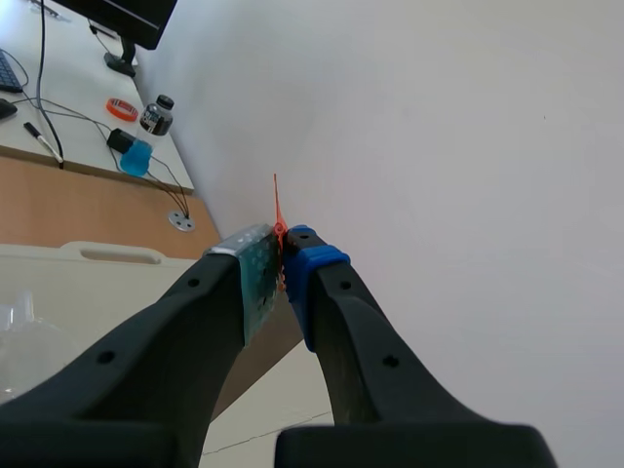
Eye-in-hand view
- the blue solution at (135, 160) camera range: 983 mm
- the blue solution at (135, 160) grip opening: 60 mm
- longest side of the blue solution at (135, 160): 92 mm
